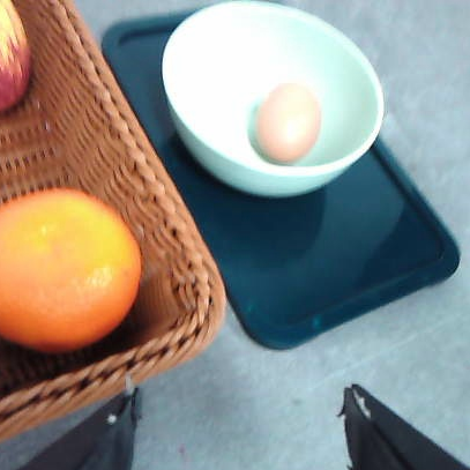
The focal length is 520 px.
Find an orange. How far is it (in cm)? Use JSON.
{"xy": [53, 262], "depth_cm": 22.5}
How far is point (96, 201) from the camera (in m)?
0.251
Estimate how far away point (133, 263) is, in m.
0.245
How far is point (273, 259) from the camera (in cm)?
33.5
